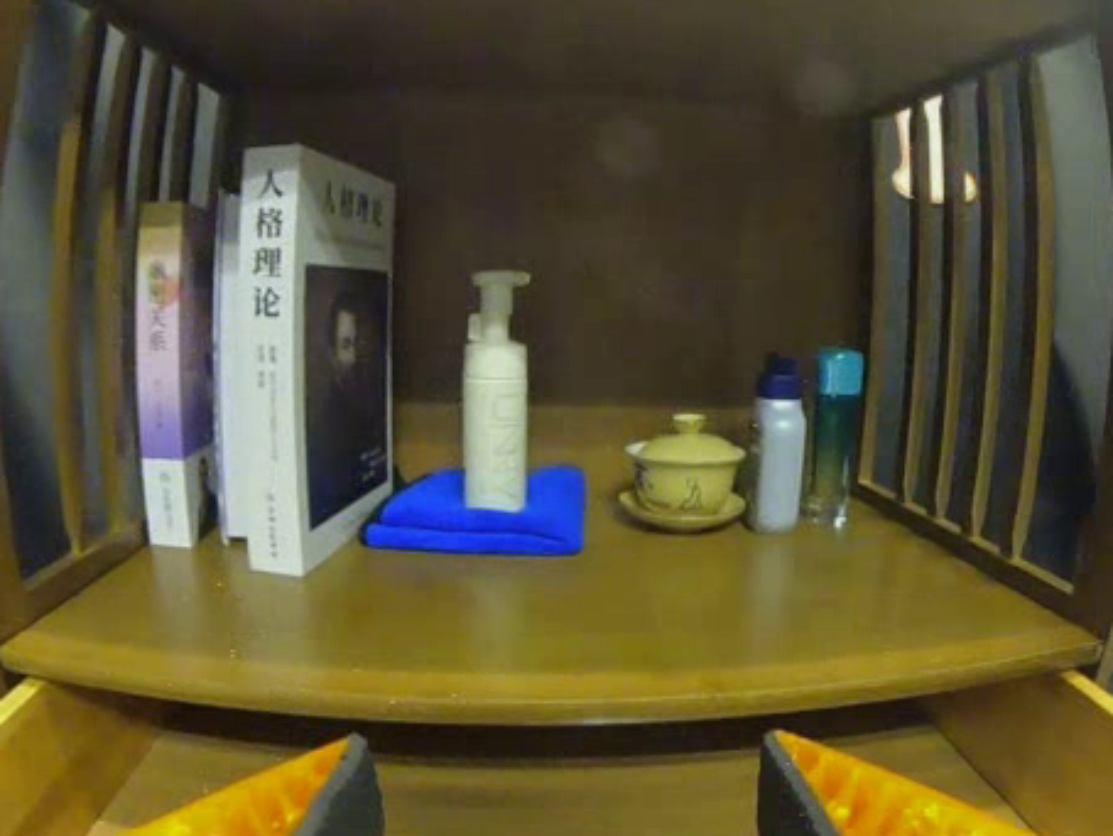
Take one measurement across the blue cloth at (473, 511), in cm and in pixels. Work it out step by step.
True size ≈ 13.2 cm
Endpoints: (381, 511), (582, 511)
Size in pixels = 582 - 381 = 201 px
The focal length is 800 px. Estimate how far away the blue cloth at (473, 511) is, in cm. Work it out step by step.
Depth = focal length · true size / size in pixels = 800 · 13.2 / 201 = 52.5 cm
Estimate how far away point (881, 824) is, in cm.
10.2
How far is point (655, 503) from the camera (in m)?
0.544
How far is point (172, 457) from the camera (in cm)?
45.1
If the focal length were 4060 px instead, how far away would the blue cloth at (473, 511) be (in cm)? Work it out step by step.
Depth = focal length · true size / size in pixels = 4060 · 13.2 / 201 = 266.6 cm
